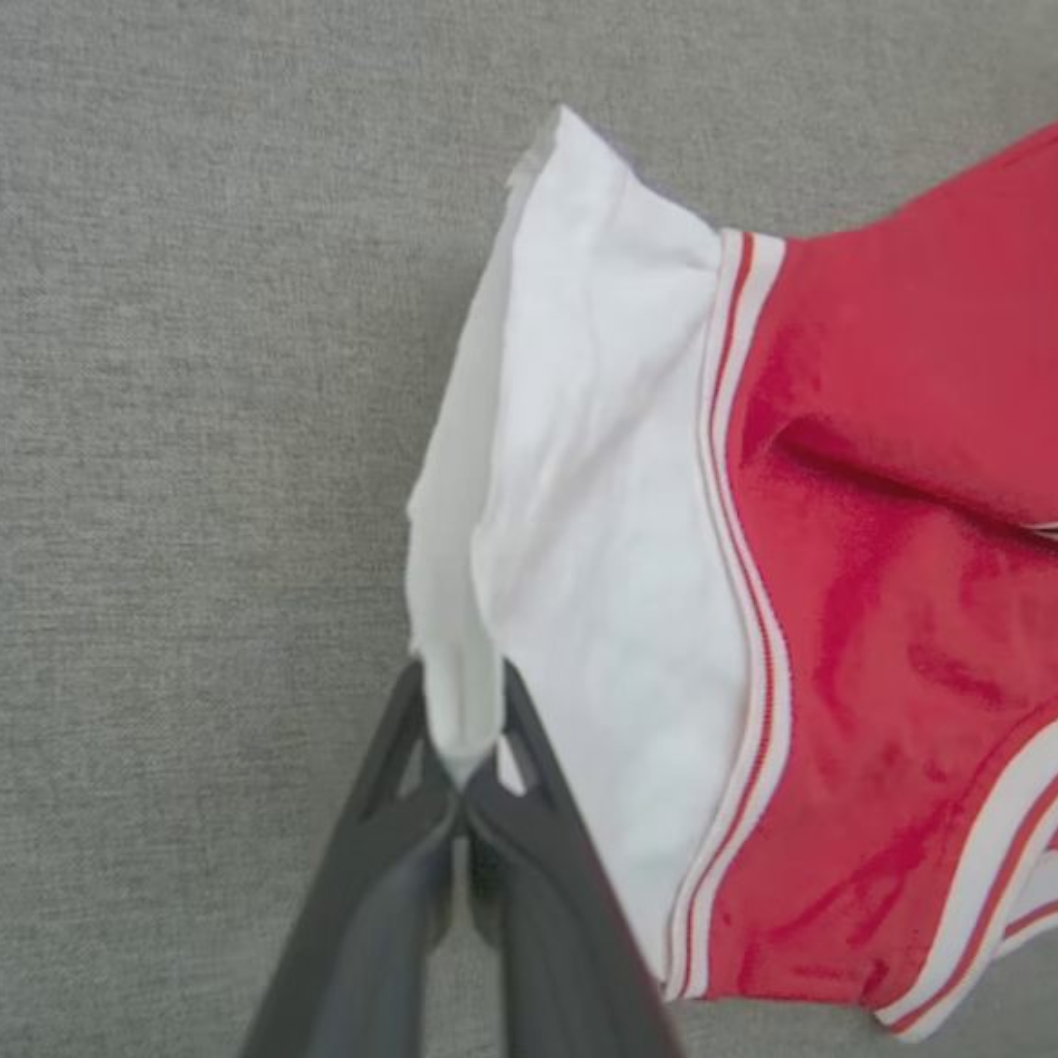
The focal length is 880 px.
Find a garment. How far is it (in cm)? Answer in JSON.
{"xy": [970, 522], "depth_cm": 21.7}
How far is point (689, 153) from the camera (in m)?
0.219
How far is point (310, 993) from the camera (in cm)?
6.4
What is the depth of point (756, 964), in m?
0.188
